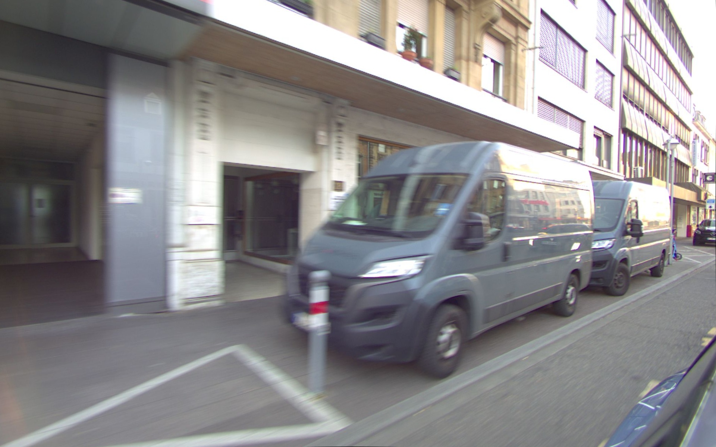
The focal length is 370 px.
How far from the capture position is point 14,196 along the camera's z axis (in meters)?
14.3

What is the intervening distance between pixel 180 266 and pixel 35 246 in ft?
35.3

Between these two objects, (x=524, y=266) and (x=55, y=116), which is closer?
(x=524, y=266)

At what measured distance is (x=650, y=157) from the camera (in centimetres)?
2499

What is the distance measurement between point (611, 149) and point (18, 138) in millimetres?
24940

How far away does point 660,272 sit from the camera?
1017 centimetres

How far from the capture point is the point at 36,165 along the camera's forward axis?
41.2ft

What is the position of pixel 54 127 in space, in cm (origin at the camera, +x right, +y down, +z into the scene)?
(-634, -187, 786)

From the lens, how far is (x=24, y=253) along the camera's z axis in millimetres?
11014

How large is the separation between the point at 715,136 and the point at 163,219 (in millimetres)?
59960

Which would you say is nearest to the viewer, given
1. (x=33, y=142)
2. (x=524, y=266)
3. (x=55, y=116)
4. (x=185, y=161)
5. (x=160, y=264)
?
(x=524, y=266)

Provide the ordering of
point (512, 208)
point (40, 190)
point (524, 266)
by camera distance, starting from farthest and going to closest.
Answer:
point (40, 190) > point (524, 266) > point (512, 208)

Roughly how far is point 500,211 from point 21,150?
13.5 m

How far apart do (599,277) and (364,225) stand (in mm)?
5751

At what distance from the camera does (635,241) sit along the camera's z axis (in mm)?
7959

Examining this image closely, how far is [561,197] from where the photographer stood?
5292 mm

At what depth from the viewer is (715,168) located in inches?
1784

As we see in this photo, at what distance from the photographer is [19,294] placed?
5.88 meters

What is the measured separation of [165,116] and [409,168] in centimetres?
358

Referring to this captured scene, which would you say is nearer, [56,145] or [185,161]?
[185,161]

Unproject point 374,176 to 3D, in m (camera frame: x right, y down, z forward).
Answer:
(0.29, -0.56, 5.01)

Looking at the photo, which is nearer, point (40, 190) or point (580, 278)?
point (580, 278)

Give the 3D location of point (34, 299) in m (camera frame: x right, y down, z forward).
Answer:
(-4.80, 1.17, 5.58)
